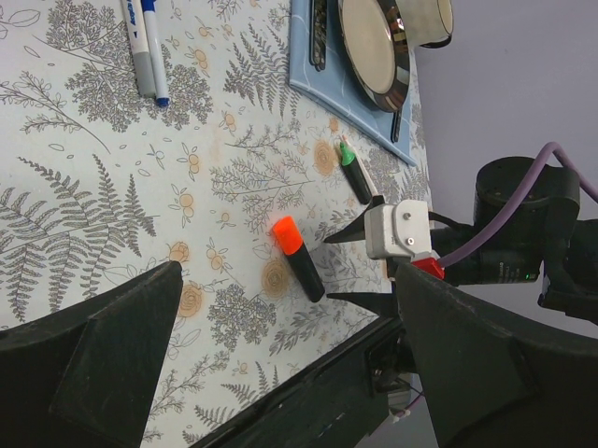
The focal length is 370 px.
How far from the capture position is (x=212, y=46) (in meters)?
0.334

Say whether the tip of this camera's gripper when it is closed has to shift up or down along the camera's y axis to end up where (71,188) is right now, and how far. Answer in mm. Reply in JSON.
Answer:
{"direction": "up", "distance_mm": 44}

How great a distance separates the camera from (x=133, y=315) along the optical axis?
10.5cm

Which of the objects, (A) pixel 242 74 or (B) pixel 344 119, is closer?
(A) pixel 242 74

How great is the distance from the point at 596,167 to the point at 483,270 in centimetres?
46.9

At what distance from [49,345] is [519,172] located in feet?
1.036

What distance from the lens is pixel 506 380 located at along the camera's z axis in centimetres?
7.4

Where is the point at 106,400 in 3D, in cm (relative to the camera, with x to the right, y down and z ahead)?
(-4.6, 4.4, 9.1)

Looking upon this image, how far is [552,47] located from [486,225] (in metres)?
0.561

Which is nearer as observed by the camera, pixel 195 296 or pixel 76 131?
pixel 76 131

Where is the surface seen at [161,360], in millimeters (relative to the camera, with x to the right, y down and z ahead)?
(-46, 47, 129)

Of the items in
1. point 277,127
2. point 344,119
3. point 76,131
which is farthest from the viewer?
point 344,119

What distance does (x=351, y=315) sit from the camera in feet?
1.600

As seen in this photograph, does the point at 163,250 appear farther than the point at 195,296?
No

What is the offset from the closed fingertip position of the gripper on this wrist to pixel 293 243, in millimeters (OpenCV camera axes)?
(4, -2, 231)

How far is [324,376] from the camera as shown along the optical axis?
17.11 inches

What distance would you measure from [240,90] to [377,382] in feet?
1.381

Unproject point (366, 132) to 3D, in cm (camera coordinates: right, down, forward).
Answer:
(10.9, -13.8, 53.1)

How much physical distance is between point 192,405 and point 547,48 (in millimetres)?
778

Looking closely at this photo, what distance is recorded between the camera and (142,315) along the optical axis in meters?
0.112

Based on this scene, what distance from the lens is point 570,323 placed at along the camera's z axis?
66.1cm

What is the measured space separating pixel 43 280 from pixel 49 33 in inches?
6.22

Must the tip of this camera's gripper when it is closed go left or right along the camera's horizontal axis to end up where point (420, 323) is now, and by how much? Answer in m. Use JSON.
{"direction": "right", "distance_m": 0.045}

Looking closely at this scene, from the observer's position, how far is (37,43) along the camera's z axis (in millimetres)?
227

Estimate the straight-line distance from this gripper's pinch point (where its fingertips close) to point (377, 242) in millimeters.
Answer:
148

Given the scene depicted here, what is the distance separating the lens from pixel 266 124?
38.4cm

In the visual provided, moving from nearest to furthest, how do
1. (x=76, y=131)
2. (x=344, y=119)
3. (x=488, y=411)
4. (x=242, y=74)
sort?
(x=488, y=411) → (x=76, y=131) → (x=242, y=74) → (x=344, y=119)
